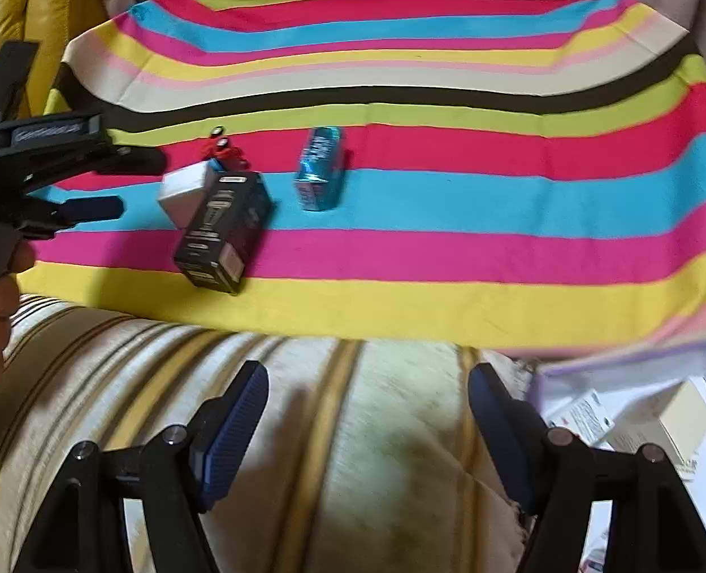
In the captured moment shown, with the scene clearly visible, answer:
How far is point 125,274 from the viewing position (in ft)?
0.852

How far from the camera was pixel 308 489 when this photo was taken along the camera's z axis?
110 millimetres

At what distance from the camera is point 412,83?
353 mm

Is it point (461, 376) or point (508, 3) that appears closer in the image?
point (461, 376)

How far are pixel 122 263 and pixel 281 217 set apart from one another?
15.7cm

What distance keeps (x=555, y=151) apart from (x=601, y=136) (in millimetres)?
62

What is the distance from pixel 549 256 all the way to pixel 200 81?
0.522 metres

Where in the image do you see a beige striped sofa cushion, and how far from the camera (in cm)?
[364,487], 11.3 cm

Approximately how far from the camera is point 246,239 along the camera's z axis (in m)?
0.237

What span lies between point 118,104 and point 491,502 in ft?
1.998

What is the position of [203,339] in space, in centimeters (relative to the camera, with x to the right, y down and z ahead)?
(-8.7, 3.1, 18.9)

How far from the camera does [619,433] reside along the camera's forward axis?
0.205 m

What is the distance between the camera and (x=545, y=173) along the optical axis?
26.1 cm

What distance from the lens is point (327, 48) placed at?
1.428 ft

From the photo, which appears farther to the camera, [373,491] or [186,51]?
[186,51]

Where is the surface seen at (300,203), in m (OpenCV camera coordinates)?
(-0.042, -0.066, 0.270)

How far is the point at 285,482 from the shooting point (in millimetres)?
112

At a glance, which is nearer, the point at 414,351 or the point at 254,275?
the point at 414,351
